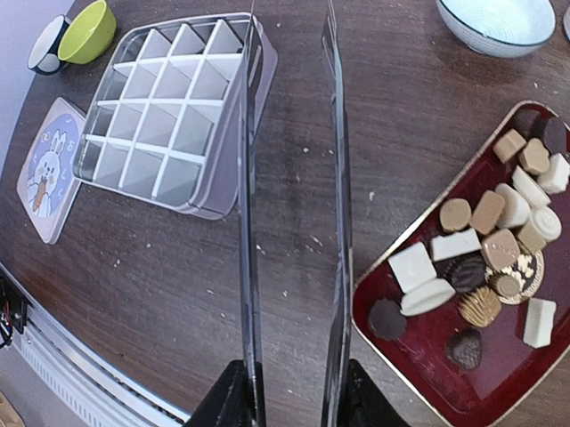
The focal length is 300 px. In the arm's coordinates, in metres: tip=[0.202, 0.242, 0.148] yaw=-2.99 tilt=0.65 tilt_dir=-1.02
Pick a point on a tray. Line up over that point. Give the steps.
Tray: at (479, 396)
Spot straight below the gripper: (345, 311)
Gap right in the image: about 0.113 m
Gap up in the image: about -0.080 m
Image right, in the arm's axes = (cos(yaw), sin(yaw)) = (cos(-2.99), sin(-2.99)) = (-0.989, -0.151)
Image up, in the arm's axes = (-sin(yaw), cos(yaw)) = (0.151, -0.989)
Move = gap right * image right + gap up * image up = 0.113 * (-0.989, -0.151) + (-0.080) * (0.151, -0.989) = (-0.124, 0.062) m
Target = tip + move = (0.202, 0.242) + (-0.124, 0.062) = (0.078, 0.304) m
Distance to move = sqrt((-0.124)^2 + 0.062^2) = 0.139 m
Lined up before the move (within 0.02 m)? 0.139 >= 0.02, so no
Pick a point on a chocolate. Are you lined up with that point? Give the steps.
Chocolate: at (464, 349)
Spot straight below the gripper: (345, 311)
Gap right in the image: about 0.090 m
Gap up in the image: about -0.031 m
Image right, in the arm's axes = (cos(yaw), sin(yaw)) = (cos(-2.99), sin(-2.99)) = (-0.989, -0.151)
Image up, in the arm's axes = (-sin(yaw), cos(yaw)) = (0.151, -0.989)
Move = gap right * image right + gap up * image up = 0.090 * (-0.989, -0.151) + (-0.031) * (0.151, -0.989) = (-0.094, 0.017) m
Target = tip + move = (0.202, 0.242) + (-0.094, 0.017) = (0.108, 0.259) m
Distance to move = sqrt((-0.094)^2 + 0.017^2) = 0.096 m
Lined up (within 0.02 m)? 0.096 >= 0.02, so no
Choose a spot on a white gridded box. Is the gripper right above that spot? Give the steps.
White gridded box: at (145, 131)
Spot straight below the gripper: (345, 311)
Gap right in the image: about -0.162 m
Gap up in the image: about 0.155 m
Image right, in the arm's axes = (cos(yaw), sin(yaw)) = (cos(-2.99), sin(-2.99)) = (-0.989, -0.151)
Image up, in the arm's axes = (-sin(yaw), cos(yaw)) = (0.151, -0.989)
Move = gap right * image right + gap up * image up = -0.162 * (-0.989, -0.151) + 0.155 * (0.151, -0.989) = (0.184, -0.129) m
Target = tip + move = (0.202, 0.242) + (0.184, -0.129) = (0.386, 0.113) m
Distance to move = sqrt(0.184^2 + (-0.129)^2) = 0.225 m
Lined up (within 0.02 m)? 0.225 >= 0.02, so no
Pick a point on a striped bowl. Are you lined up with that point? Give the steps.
Striped bowl: at (501, 28)
Spot straight below the gripper: (345, 311)
Gap right in the image: about 0.172 m
Gap up in the image: about 0.235 m
Image right, in the arm's axes = (cos(yaw), sin(yaw)) = (cos(-2.99), sin(-2.99)) = (-0.989, -0.151)
Image up, in the arm's axes = (-sin(yaw), cos(yaw)) = (0.151, -0.989)
Move = gap right * image right + gap up * image up = 0.172 * (-0.989, -0.151) + 0.235 * (0.151, -0.989) = (-0.135, -0.258) m
Target = tip + move = (0.202, 0.242) + (-0.135, -0.258) = (0.067, -0.016) m
Distance to move = sqrt((-0.135)^2 + (-0.258)^2) = 0.291 m
Lined up (within 0.02 m)? 0.291 >= 0.02, so no
